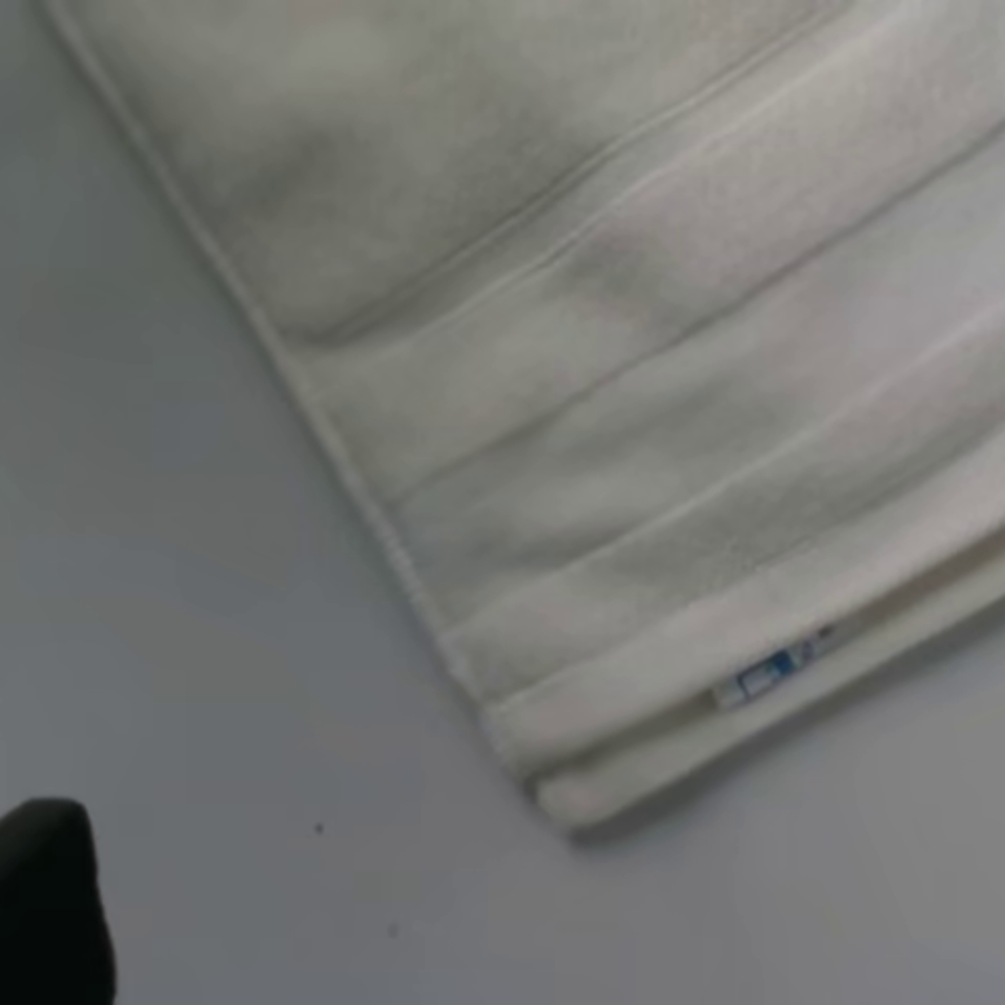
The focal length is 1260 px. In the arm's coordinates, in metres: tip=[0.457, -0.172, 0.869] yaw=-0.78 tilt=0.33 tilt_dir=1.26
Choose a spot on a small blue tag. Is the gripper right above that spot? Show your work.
Small blue tag: pixel (763, 675)
Going straight down, the gripper lands at: (679, 591)
Gap right in the image ≈ 0.017 m
Gap up in the image ≈ -0.017 m
Image right, in the arm's axes = (cos(yaw), sin(yaw)) = (cos(-0.78), sin(-0.78)) = (0.711, -0.703)
Image up, in the arm's axes = (-sin(yaw), cos(yaw)) = (0.703, 0.711)
Move = gap right × image right + gap up × image up = 0.017 × (0.711, -0.703) + (-0.017) × (0.703, 0.711) = (0.000, -0.024) m
Target = tip + move = (0.457, -0.172) + (0.000, -0.024) = (0.457, -0.196) m
Distance to move = √(0.000² + (-0.024)²) = 0.024 m
Lined up (within 0.02 m)? 0.024 ≥ 0.02, so no
